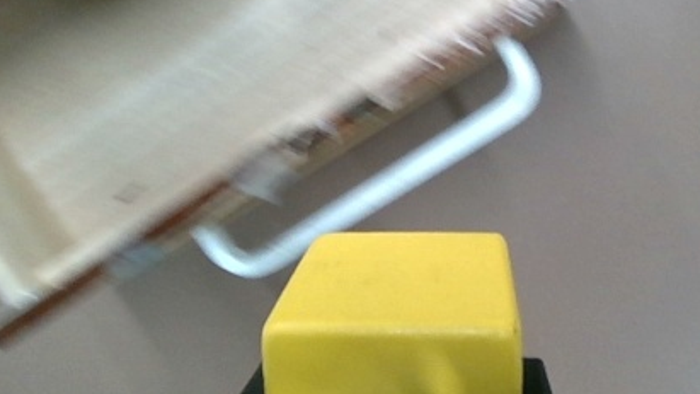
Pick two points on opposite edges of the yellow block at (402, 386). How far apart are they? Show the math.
Physical size ≈ 5.0 cm
Edges: (266, 386), (520, 386)
Size in pixels = 520 - 266 = 254 px
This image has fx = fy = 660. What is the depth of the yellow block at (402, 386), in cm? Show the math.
Depth = focal length * physical size / size in pixels = 660 * 5.0 / 254 = 13.0 cm
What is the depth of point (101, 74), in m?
0.318
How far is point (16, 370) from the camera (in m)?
0.452
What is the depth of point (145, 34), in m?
0.316
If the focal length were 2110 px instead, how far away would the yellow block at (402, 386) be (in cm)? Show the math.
Depth = focal length * physical size / size in pixels = 2110 * 5.0 / 254 = 41.5 cm
